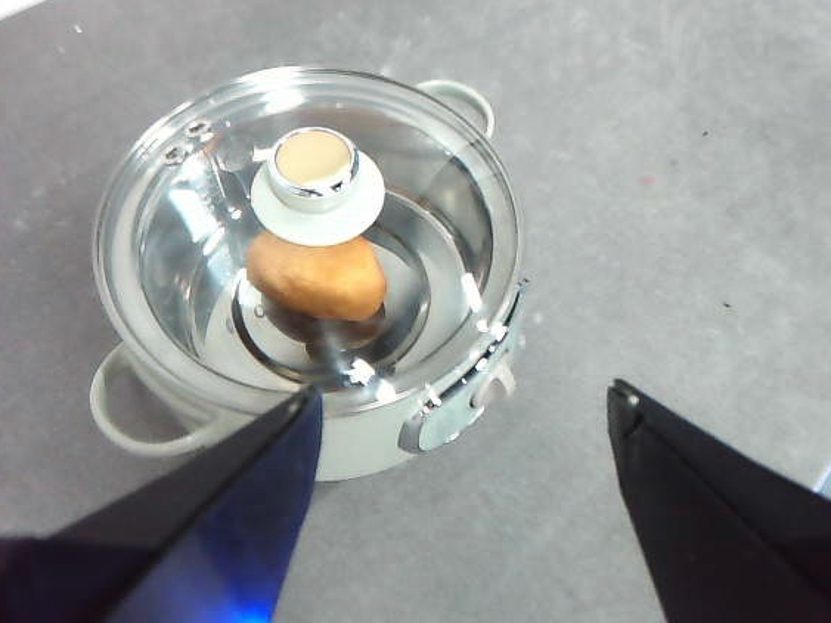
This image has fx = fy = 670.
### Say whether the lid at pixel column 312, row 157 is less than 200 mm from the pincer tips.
no

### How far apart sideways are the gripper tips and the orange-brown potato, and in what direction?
82 mm left

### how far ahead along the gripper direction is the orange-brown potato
275 mm

